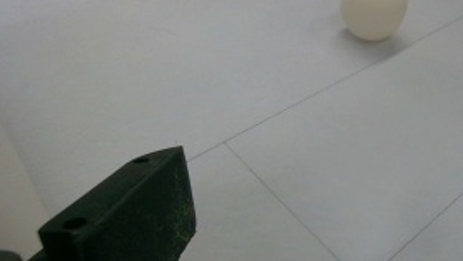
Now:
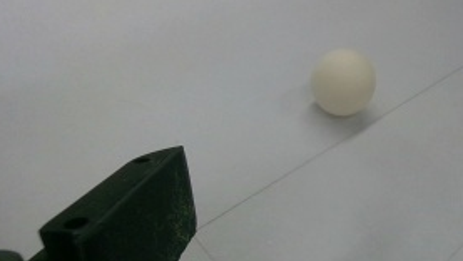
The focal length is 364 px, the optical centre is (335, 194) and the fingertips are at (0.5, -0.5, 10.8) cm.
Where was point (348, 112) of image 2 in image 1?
[378, 37]
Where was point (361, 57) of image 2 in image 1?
out of view
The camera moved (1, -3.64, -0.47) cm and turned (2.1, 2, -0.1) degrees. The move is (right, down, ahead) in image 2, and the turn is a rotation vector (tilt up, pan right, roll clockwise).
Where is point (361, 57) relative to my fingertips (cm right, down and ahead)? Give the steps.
In image 1: out of view, so can't triangulate
Estimated depth: about 21.6 cm
Right of the camera = (x - centre x) * depth / focal length = (361 - 335) * 21.6 / 364 = 1.5 cm
Down from the camera = (y - centre y) * depth / focal length = (57 - 194) * 21.6 / 364 = -8.1 cm
From the fingertips = (right, down, depth) - fingertips = (1.5, -8.1, 21.6) - (0.5, -0.5, 10.8) = (1.0, -7.6, 10.8) cm
Between the fingers? no
